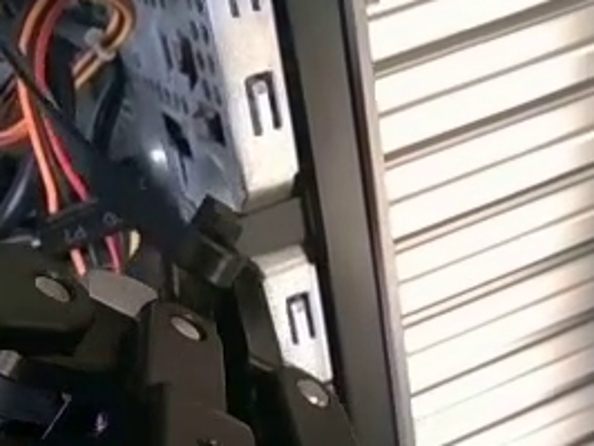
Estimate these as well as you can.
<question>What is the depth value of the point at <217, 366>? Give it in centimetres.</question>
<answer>About 11.9 cm</answer>
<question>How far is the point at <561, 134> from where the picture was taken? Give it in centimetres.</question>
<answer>About 43.4 cm</answer>
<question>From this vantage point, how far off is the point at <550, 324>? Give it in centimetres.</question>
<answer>About 47.1 cm</answer>
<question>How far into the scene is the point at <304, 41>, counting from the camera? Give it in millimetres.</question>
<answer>About 168 mm</answer>
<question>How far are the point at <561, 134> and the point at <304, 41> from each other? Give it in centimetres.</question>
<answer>About 29.1 cm</answer>
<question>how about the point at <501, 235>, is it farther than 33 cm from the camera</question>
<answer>Yes</answer>
